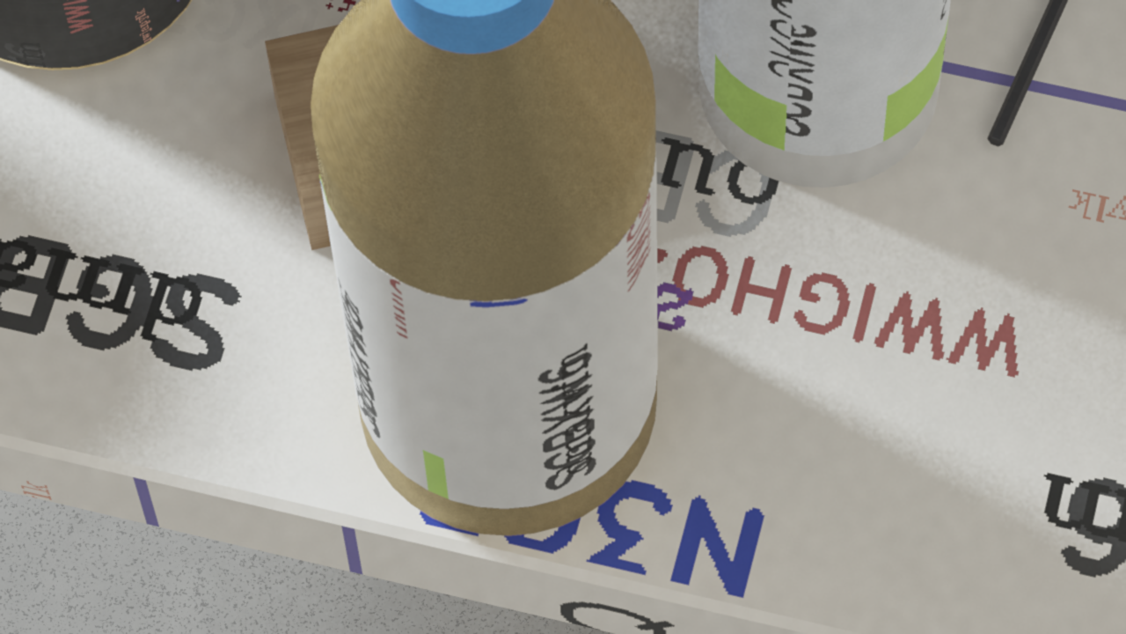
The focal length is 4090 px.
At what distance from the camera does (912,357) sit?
0.880 metres

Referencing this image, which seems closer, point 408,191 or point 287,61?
point 408,191

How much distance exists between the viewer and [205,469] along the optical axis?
0.873m

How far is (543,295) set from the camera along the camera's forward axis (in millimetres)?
764

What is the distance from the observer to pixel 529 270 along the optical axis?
753 mm

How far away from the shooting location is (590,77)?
73.7cm

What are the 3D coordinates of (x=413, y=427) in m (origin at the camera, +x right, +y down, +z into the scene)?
(-0.030, 0.022, 0.826)

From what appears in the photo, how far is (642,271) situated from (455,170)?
72 mm

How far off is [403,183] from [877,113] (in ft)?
0.542

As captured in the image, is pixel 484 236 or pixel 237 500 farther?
pixel 237 500

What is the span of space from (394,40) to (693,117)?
0.621 feet

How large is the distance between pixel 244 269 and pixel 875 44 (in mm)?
150

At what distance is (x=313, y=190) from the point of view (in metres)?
0.873

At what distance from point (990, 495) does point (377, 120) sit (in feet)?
0.635

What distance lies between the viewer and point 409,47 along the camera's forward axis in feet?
2.374

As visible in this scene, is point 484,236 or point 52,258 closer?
point 484,236

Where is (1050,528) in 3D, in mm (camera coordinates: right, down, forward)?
(103, 45, 862)

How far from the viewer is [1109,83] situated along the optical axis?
90.8 cm

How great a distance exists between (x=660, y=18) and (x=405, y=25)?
21.0 centimetres

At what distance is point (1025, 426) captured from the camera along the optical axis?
873mm

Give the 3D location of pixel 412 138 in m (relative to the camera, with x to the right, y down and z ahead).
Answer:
(-0.027, -0.032, 0.733)
